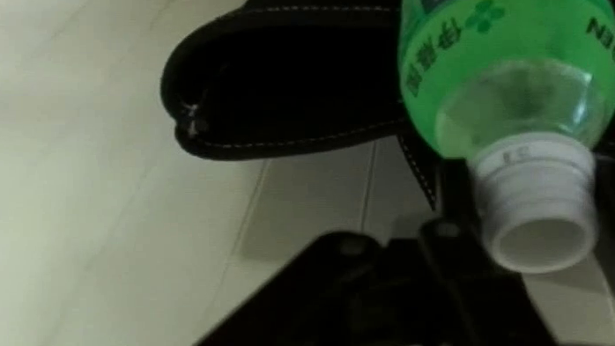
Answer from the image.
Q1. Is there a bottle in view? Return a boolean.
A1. True

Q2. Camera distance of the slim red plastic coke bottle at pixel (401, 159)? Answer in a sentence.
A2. I don't see the slim red plastic coke bottle anywhere in the frame.

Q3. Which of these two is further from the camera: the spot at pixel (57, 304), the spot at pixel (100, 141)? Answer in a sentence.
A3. Of the spot at pixel (57, 304) and the spot at pixel (100, 141), the more distant from the viewpoint is the spot at pixel (100, 141).

